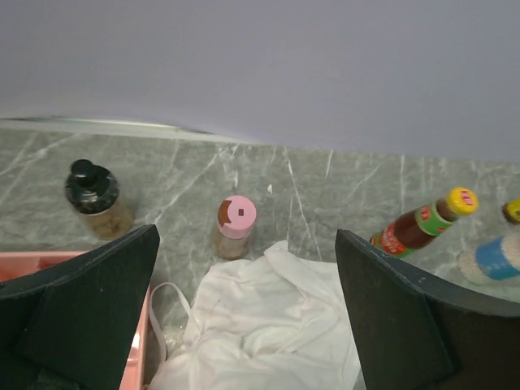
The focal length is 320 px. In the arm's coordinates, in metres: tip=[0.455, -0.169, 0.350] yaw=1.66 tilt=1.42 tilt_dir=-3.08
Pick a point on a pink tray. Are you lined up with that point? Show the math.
Pink tray: at (17, 264)
Where the gripper would land, going straight down: (207, 329)
Gap right in the image ≈ -0.224 m
Gap up in the image ≈ 0.054 m
Image right, in the arm's axes = (cos(yaw), sin(yaw)) = (cos(1.66), sin(1.66)) = (-0.089, 0.996)
Image up, in the arm's axes = (-sin(yaw), cos(yaw)) = (-0.996, -0.089)
Move = gap right × image right + gap up × image up = -0.224 × (-0.089, 0.996) + 0.054 × (-0.996, -0.089) = (-0.034, -0.228) m
New position = tip + move = (0.455, -0.169) + (-0.034, -0.228) = (0.421, -0.397) m
Length of the move = √((-0.034)² + (-0.228)²) = 0.231 m
Lined up (within 0.02 m)? 0.231 ≥ 0.02, so no
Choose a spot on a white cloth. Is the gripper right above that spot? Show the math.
White cloth: at (268, 328)
Where the gripper would land, going straight down: (207, 329)
Gap right in the image ≈ 0.081 m
Gap up in the image ≈ 0.005 m
Image right, in the arm's axes = (cos(yaw), sin(yaw)) = (cos(1.66), sin(1.66)) = (-0.089, 0.996)
Image up, in the arm's axes = (-sin(yaw), cos(yaw)) = (-0.996, -0.089)
Move = gap right × image right + gap up × image up = 0.081 × (-0.089, 0.996) + 0.005 × (-0.996, -0.089) = (-0.012, 0.080) m
New position = tip + move = (0.455, -0.169) + (-0.012, 0.080) = (0.443, -0.089) m
Length of the move = √((-0.012)² + 0.080²) = 0.081 m
Lined up (within 0.02 m)? 0.081 ≥ 0.02, so no
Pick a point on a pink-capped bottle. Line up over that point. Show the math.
Pink-capped bottle: at (237, 210)
Where the gripper would land, going straight down: (207, 329)
Gap right in the image ≈ 0.020 m
Gap up in the image ≈ 0.127 m
Image right, in the arm's axes = (cos(yaw), sin(yaw)) = (cos(1.66), sin(1.66)) = (-0.089, 0.996)
Image up, in the arm's axes = (-sin(yaw), cos(yaw)) = (-0.996, -0.089)
Move = gap right × image right + gap up × image up = 0.020 × (-0.089, 0.996) + 0.127 × (-0.996, -0.089) = (-0.128, 0.009) m
New position = tip + move = (0.455, -0.169) + (-0.128, 0.009) = (0.327, -0.160) m
Length of the move = √((-0.128)² + 0.009²) = 0.128 m
Lined up to begin with (within 0.02 m)? 0.128 ≥ 0.02, so no
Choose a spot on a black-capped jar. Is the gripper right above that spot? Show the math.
Black-capped jar: at (93, 191)
Where the gripper would land, going straight down: (207, 329)
Gap right in the image ≈ -0.149 m
Gap up in the image ≈ 0.130 m
Image right, in the arm's axes = (cos(yaw), sin(yaw)) = (cos(1.66), sin(1.66)) = (-0.089, 0.996)
Image up, in the arm's axes = (-sin(yaw), cos(yaw)) = (-0.996, -0.089)
Move = gap right × image right + gap up × image up = -0.149 × (-0.089, 0.996) + 0.130 × (-0.996, -0.089) = (-0.116, -0.160) m
New position = tip + move = (0.455, -0.169) + (-0.116, -0.160) = (0.339, -0.329) m
Length of the move = √((-0.116)² + (-0.160)²) = 0.198 m
Lined up (within 0.02 m)? 0.198 ≥ 0.02, so no
